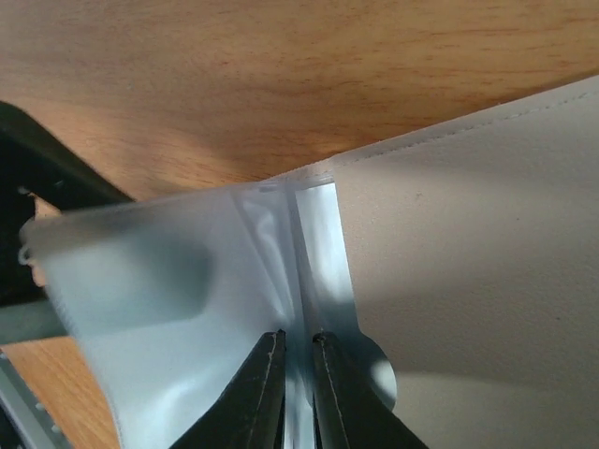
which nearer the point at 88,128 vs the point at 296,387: point at 296,387
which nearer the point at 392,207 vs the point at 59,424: point at 392,207
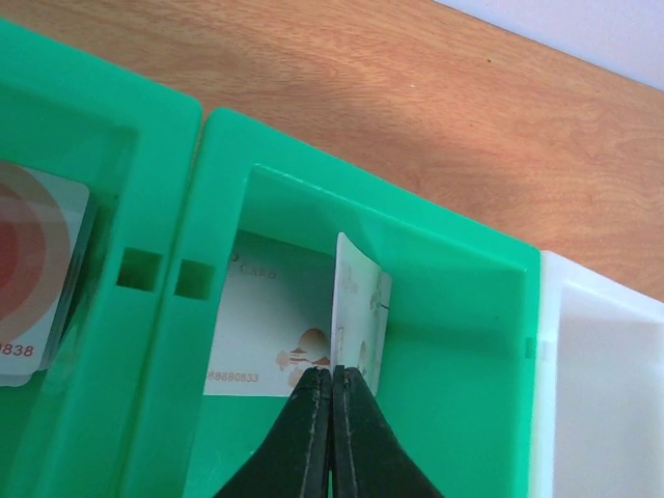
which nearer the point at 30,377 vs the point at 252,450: point at 30,377
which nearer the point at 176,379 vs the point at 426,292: point at 176,379
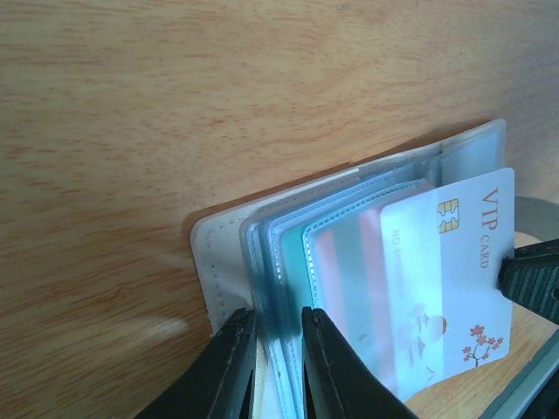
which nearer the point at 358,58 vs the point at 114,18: point at 114,18
